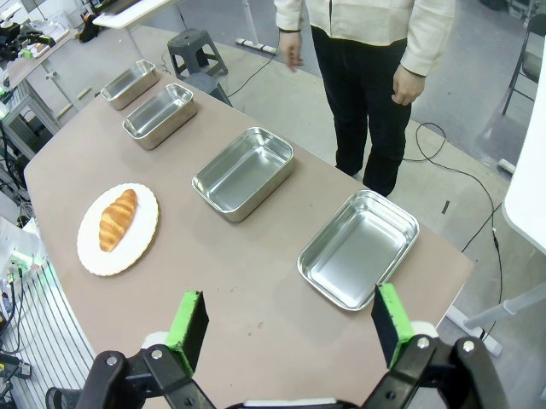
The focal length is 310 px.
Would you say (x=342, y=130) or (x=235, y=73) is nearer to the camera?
(x=342, y=130)

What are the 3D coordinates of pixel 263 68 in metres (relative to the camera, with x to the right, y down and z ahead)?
(-0.084, -1.150, 2.312)

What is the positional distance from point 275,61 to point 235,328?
2.340m

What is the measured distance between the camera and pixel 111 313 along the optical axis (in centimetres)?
52.5

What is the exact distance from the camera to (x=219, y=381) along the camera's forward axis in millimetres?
436

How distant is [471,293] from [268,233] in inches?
46.67

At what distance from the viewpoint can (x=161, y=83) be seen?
0.872m

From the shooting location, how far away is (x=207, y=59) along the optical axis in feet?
7.838

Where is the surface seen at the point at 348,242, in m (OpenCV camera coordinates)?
(0.129, 0.055, 0.520)

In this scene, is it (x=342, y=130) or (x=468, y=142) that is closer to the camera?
(x=342, y=130)

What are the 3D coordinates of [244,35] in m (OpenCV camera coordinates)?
(-0.286, -1.718, 2.673)

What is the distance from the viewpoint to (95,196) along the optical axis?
2.259 ft

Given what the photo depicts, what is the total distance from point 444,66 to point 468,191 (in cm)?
120.9

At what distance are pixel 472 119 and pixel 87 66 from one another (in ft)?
13.595

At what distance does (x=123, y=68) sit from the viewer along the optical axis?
2801 mm

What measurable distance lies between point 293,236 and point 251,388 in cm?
27.0

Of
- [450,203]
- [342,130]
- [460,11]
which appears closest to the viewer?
[342,130]

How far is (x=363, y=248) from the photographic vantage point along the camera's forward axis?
50.9 centimetres

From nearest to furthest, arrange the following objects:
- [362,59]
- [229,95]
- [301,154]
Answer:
[301,154] < [362,59] < [229,95]

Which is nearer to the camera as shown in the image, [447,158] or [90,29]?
[447,158]

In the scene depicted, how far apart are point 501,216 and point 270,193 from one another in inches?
56.71

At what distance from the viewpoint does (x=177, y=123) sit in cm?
72.6

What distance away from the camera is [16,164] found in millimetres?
1597
